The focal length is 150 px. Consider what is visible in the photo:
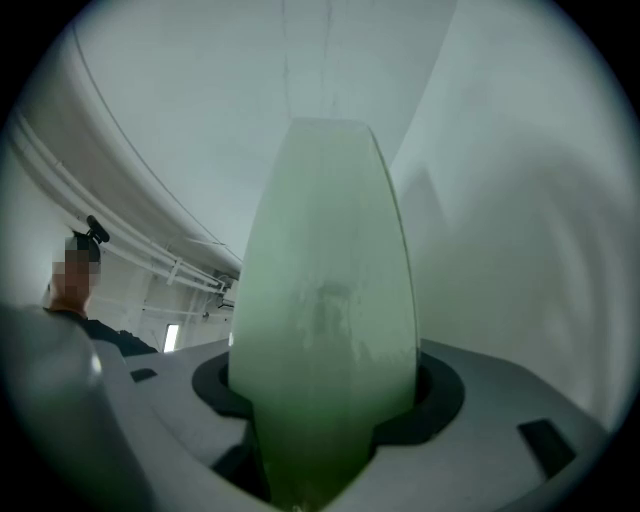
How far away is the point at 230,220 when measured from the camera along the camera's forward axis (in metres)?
1.07

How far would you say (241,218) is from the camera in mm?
1006

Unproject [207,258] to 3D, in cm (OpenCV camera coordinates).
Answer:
(-231.2, 6.7, 267.0)

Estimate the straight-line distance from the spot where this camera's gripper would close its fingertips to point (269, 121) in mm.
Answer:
585

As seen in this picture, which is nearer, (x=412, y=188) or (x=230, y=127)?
(x=412, y=188)

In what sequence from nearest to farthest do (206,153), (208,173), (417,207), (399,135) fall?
1. (417,207)
2. (399,135)
3. (206,153)
4. (208,173)

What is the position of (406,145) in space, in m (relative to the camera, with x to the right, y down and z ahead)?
(0.147, -0.188, 0.205)

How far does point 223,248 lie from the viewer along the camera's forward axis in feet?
5.96

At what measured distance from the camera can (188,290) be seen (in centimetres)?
247.7

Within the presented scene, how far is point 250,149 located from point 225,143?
117 millimetres

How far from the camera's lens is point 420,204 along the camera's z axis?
18.0cm

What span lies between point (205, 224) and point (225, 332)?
3561mm

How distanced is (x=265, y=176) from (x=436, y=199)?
68.1 cm

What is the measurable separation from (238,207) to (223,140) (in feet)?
1.56

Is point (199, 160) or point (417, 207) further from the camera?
point (199, 160)

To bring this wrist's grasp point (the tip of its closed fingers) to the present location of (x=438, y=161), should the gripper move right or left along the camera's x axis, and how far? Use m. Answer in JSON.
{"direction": "right", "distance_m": 0.143}

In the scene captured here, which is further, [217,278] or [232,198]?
[217,278]

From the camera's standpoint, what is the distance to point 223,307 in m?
3.06

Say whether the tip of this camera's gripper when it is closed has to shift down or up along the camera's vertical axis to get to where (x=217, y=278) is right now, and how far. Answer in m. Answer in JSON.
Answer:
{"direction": "down", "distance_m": 0.427}

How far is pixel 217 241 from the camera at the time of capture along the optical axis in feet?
5.25

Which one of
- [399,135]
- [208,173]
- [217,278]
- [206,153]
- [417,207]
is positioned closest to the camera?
[417,207]

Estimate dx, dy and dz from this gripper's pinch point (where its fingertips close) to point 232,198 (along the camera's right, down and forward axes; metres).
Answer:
(-0.525, -0.396, 0.700)

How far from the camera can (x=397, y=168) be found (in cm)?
24.5

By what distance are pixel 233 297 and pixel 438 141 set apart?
3.93 m

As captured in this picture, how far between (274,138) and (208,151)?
1.142 ft

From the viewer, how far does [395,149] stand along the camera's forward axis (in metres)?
0.39

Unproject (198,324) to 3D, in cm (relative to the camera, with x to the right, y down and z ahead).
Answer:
(-268.7, 152.6, 261.8)
